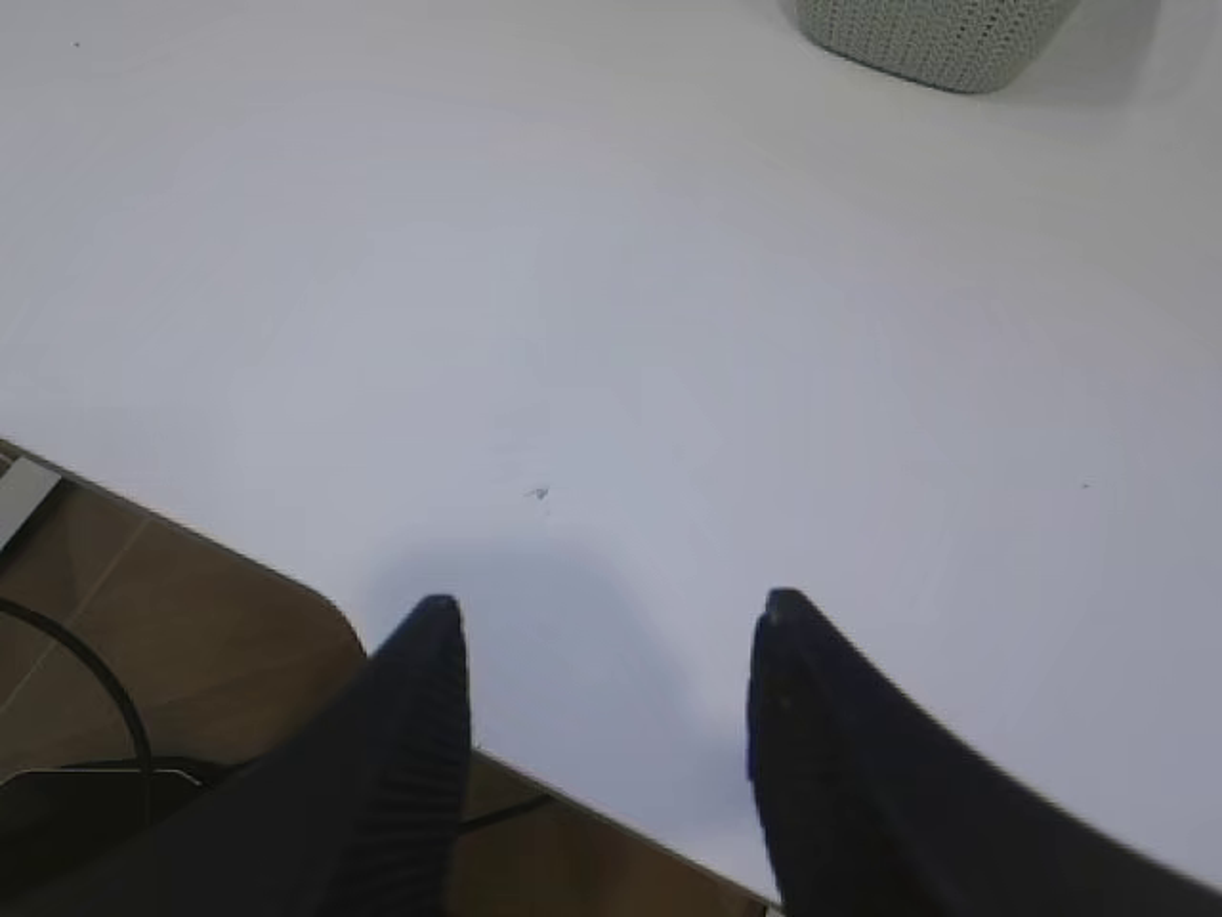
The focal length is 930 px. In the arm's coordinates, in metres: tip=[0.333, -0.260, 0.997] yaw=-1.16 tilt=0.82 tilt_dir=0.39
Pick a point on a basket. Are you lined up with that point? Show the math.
Basket: pixel (961, 46)
Where the gripper would land if lowered straight down: (579, 739)
Offset right in the image ≈ 0.186 m
Offset up in the image ≈ 0.318 m
Image right, in the arm's axes = (cos(yaw), sin(yaw)) = (cos(-1.16), sin(-1.16)) = (0.399, -0.917)
Image up, in the arm's axes = (-sin(yaw), cos(yaw)) = (0.917, 0.399)
Move = offset right · image right + offset up · image up = 0.186 · (0.399, -0.917) + 0.318 · (0.917, 0.399) = (0.366, -0.044) m
Goal = tip + move = (0.333, -0.260) + (0.366, -0.044) = (0.699, -0.304) m
Length of the move = √(0.366² + (-0.044)²) = 0.369 m
Lined up (within 0.02 m)? 0.369 ≥ 0.02, so no
